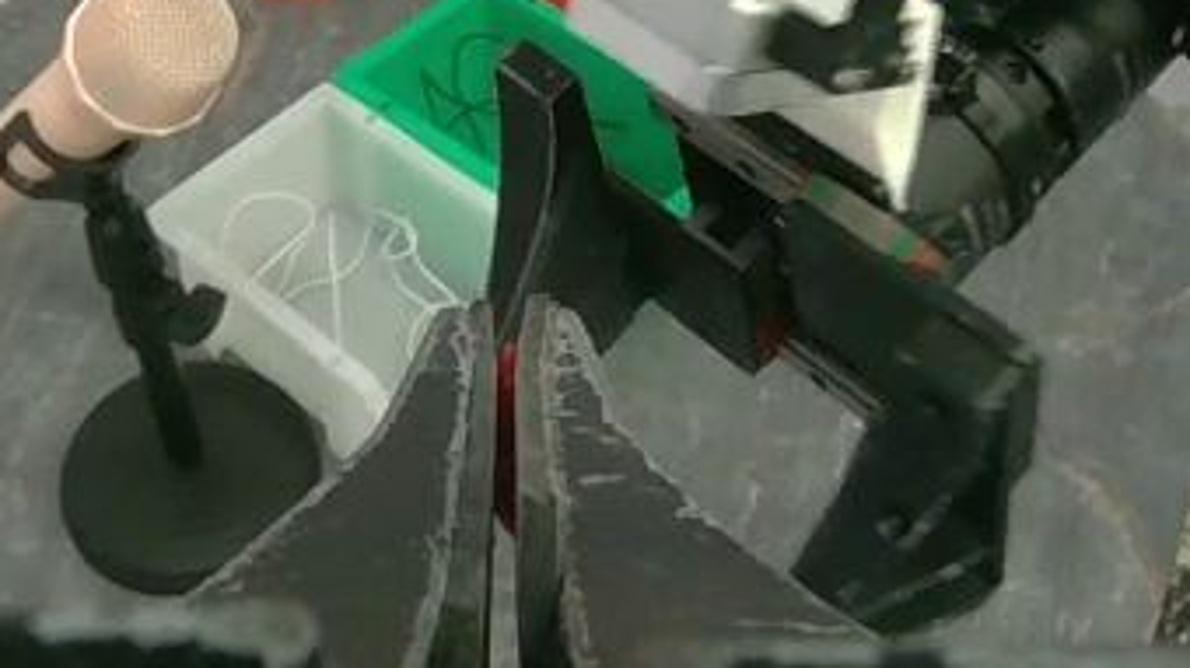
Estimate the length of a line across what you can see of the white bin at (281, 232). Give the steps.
True size ≈ 13.0 cm
Opposite edges: (233, 354), (413, 145)
Size in pixels = √((413 - 233)² + (354 - 145)²) = 276 px
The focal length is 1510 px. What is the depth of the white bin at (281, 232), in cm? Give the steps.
Distance from the camera = focal length × true size / size in pixels = 1510 × 13.0 / 276 = 71.1 cm
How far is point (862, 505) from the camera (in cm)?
30.6
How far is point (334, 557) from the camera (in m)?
0.085
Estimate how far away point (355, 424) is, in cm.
65.9
